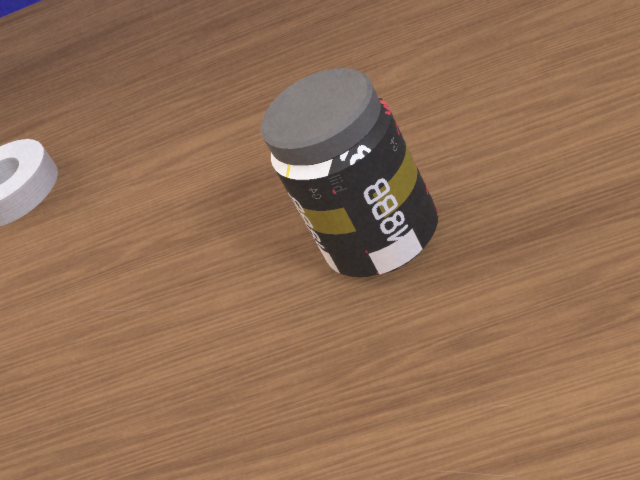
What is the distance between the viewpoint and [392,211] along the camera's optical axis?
637mm

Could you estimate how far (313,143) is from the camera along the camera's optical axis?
1.989ft

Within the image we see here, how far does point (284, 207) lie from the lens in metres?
0.744

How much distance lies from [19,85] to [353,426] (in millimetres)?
528

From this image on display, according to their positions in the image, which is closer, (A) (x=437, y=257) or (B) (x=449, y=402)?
(B) (x=449, y=402)

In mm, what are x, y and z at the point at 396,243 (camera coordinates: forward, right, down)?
(647, 39, 2)

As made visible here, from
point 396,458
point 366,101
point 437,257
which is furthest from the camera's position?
point 437,257

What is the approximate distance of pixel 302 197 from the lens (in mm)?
633

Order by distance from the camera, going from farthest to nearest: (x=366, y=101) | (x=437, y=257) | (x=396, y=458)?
(x=437, y=257)
(x=366, y=101)
(x=396, y=458)

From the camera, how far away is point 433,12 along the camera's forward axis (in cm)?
83.4

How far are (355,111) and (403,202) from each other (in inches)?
2.30

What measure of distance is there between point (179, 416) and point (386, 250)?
5.35 inches

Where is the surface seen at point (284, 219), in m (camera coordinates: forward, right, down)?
(0.736, -0.021, -0.012)

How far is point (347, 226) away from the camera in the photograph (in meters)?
0.637

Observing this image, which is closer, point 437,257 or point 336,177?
point 336,177

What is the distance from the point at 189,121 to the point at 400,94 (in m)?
0.160

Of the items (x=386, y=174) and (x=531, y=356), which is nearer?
(x=531, y=356)

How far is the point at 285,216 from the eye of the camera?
2.420 feet

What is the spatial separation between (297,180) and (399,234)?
0.203 feet

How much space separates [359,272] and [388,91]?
170 mm

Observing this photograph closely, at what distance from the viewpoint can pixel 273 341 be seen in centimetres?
66.3

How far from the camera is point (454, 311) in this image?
624 millimetres

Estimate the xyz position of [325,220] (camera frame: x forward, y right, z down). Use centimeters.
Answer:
(63.8, 0.3, -1.0)
